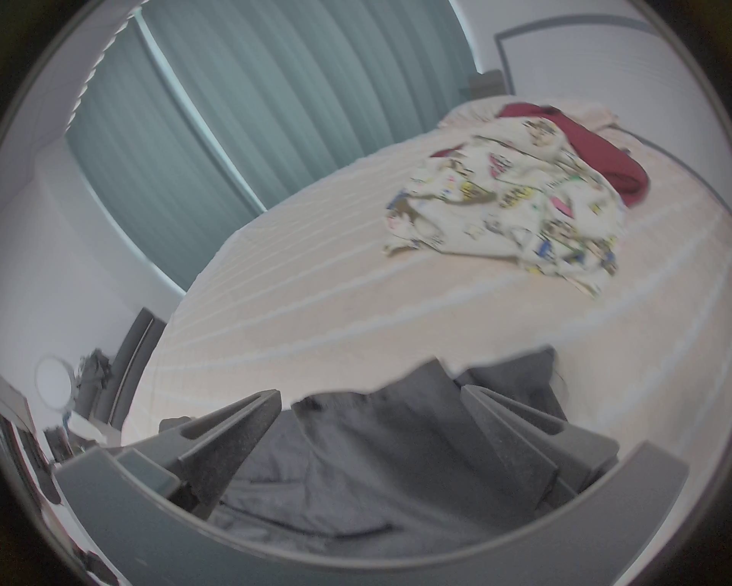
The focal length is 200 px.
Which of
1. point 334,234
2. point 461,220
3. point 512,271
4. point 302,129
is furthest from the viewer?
point 302,129

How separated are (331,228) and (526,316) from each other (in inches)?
15.75

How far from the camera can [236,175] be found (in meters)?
1.146

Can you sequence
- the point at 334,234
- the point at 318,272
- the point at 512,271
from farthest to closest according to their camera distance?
the point at 334,234
the point at 318,272
the point at 512,271

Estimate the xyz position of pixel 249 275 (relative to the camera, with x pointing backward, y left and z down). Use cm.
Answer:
(-49.1, 31.8, -4.8)

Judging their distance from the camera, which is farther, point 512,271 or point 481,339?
point 512,271

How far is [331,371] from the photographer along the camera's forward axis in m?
0.198

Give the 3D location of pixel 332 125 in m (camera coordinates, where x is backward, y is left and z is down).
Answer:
(-1.007, 0.213, -1.055)

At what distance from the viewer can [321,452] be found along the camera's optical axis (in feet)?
0.398

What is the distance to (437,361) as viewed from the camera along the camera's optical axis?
143 mm

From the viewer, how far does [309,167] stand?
3.883 ft

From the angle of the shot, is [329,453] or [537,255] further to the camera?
[537,255]

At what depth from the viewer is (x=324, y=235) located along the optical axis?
428mm

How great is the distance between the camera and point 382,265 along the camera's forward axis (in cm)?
27.3

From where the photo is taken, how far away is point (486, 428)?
0.217ft

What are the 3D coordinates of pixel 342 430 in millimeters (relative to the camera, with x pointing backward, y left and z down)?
(-128, 18, 102)

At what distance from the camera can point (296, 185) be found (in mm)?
1264

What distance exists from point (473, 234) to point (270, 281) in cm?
38.5

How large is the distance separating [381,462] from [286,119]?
1556 mm

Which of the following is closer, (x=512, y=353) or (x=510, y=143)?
(x=512, y=353)

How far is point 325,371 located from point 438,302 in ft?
0.457

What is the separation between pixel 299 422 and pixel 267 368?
125mm

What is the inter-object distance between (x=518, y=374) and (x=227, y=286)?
686mm
